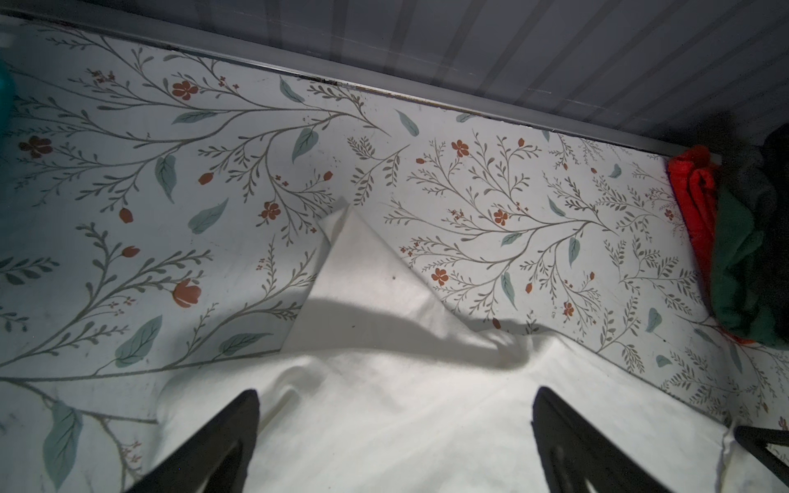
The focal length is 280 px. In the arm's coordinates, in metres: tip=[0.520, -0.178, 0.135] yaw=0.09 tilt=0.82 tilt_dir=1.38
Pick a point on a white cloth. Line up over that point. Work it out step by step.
White cloth: pixel (395, 396)
Where the gripper would land: (354, 380)
Error right in the picture ≈ 0.027 m
Error up in the picture ≈ -0.010 m
Picture right, in the arm's axes = (cos(yaw), sin(yaw)) = (cos(0.09), sin(0.09)) = (0.996, 0.090)
Picture up, in the arm's axes = (-sin(yaw), cos(yaw)) = (-0.090, 0.996)
Move = error right * picture right + error up * picture up = 0.027 * (0.996, 0.090) + (-0.010) * (-0.090, 0.996) = (0.028, -0.008) m
Goal = tip + move = (0.520, -0.178) + (0.028, -0.008) = (0.548, -0.186) m
Distance to move = sqrt(0.028^2 + (-0.008)^2) = 0.029 m
Lined up already (within 0.02 m)? 0.029 >= 0.02, so no
